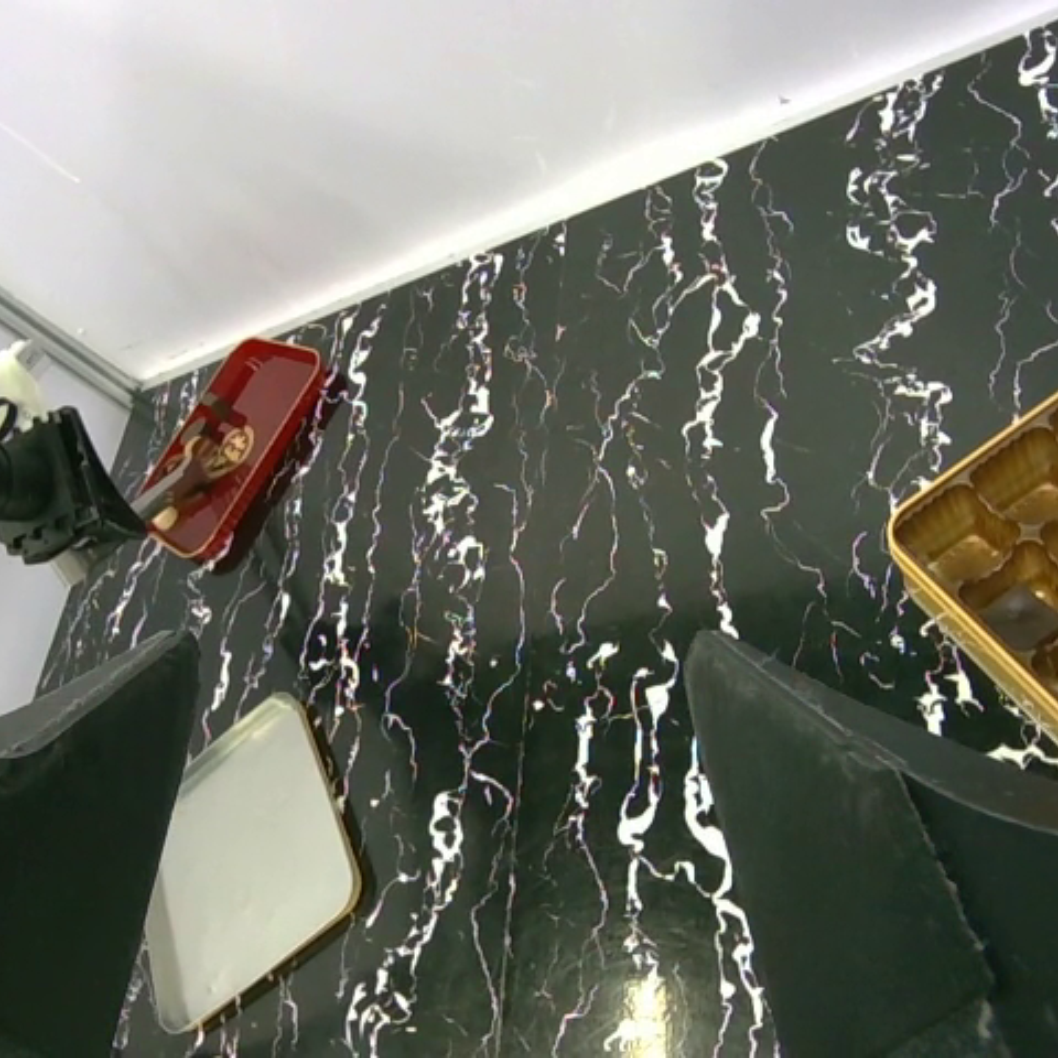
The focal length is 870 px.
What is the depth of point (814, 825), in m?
0.097
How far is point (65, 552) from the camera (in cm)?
64.6
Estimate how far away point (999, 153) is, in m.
0.550
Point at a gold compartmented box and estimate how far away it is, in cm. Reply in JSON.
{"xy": [1021, 549], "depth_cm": 40.6}
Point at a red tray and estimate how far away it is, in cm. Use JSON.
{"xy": [261, 395], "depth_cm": 91.0}
